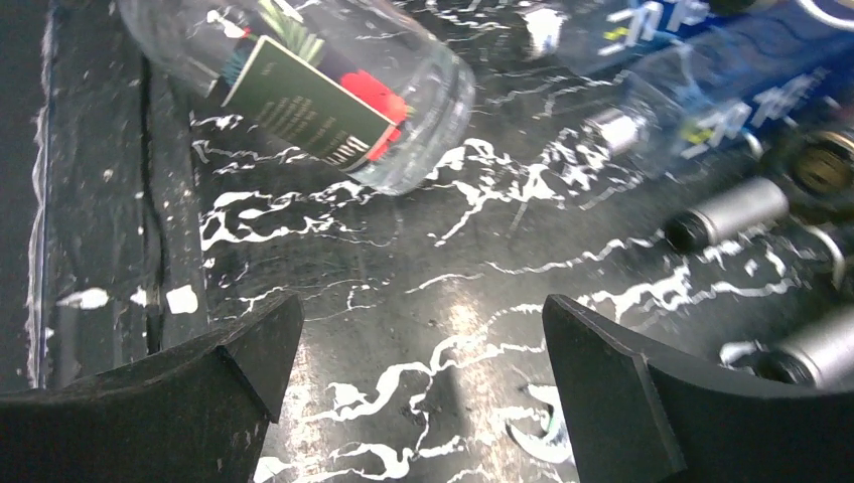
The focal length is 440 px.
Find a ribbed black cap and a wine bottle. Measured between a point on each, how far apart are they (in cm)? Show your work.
Ribbed black cap: at (686, 231), depth: about 26.6 cm
Wine bottle: at (802, 186), depth: about 26.9 cm
Gap across the image: about 8.0 cm
Depth gap = 26.9 - 26.6 = 0.3 cm
Straight-line distance = sqrt(gap across the image^2 + depth gap^2) = sqrt(8.0^2 + 0.3^2) = 8.0 cm
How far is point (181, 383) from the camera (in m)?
0.077
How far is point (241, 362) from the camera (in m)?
0.101
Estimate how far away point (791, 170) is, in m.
0.273
